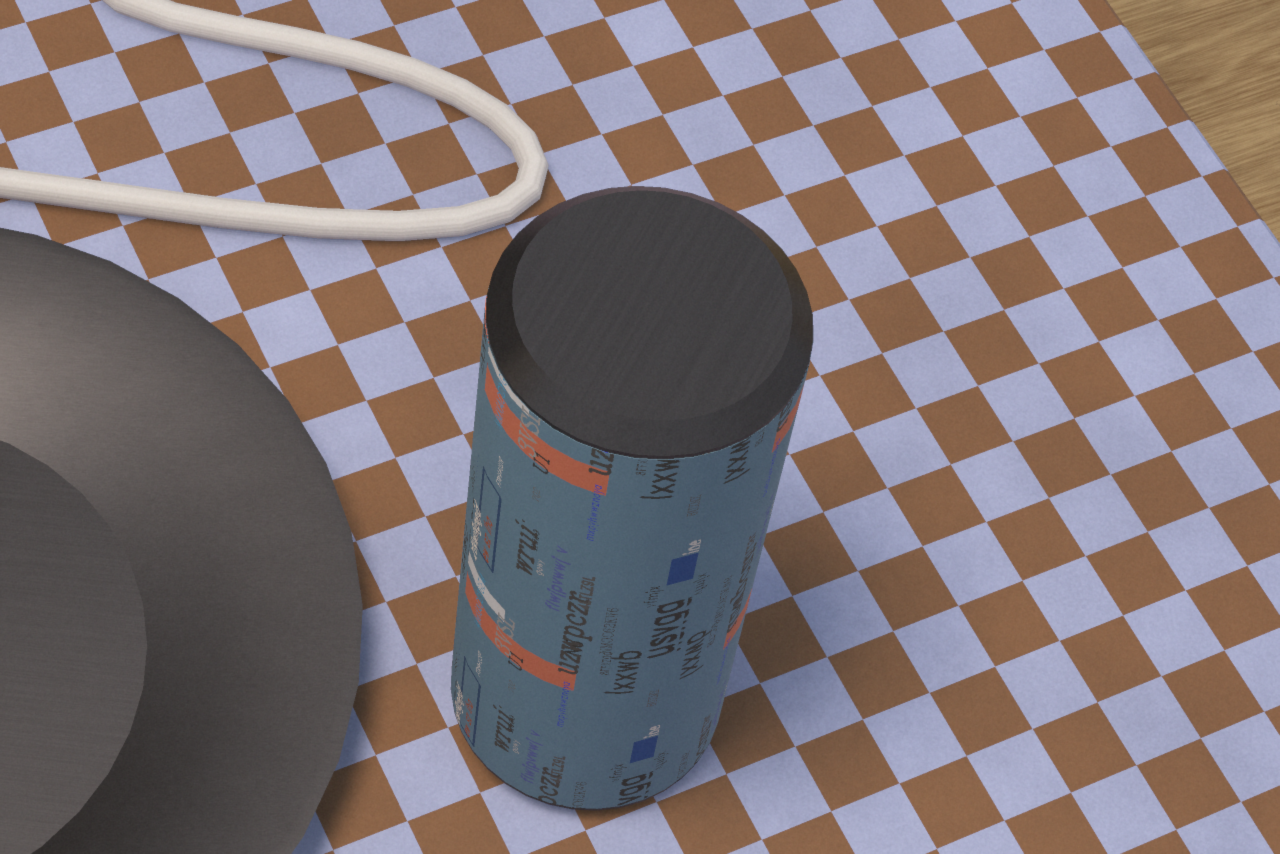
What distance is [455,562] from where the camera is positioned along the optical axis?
1.978ft

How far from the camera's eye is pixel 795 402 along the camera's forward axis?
480mm

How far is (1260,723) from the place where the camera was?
600 mm

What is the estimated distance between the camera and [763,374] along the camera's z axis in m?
0.47

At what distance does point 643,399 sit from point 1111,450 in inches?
7.63

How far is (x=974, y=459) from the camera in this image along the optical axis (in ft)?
2.06

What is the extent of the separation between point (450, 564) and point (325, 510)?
0.099ft

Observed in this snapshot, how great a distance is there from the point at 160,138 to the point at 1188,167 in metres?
0.23

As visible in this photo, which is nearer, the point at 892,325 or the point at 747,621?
the point at 747,621

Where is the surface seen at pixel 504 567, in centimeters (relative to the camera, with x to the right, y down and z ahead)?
(-2.3, 2.4, 51.2)

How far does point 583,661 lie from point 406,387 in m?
0.12

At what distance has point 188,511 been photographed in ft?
1.94

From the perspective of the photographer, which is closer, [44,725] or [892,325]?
[44,725]

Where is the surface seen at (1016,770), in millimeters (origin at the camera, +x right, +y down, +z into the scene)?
(74, 68, 589)

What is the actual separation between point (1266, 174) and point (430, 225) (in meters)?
1.08

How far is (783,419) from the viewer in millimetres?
478

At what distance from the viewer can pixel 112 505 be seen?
0.60 metres

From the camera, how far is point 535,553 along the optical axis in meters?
0.50

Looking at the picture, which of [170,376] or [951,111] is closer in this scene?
[170,376]

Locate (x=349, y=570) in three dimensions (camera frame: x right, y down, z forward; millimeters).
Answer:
(-56, 28, 580)

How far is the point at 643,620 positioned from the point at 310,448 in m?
0.11
